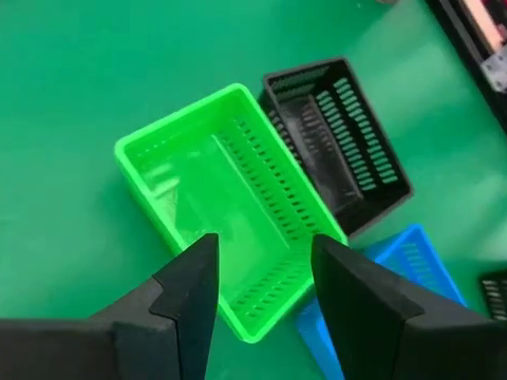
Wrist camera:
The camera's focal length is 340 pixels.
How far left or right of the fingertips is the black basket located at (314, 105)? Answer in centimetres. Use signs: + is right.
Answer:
7.5
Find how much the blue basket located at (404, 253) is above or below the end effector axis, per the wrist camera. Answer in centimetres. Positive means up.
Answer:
-11.6
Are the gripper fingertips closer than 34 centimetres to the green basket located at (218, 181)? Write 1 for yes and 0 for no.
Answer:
1
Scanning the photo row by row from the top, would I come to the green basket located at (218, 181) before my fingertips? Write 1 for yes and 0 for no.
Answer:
1
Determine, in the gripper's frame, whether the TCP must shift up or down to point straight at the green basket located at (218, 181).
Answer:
down
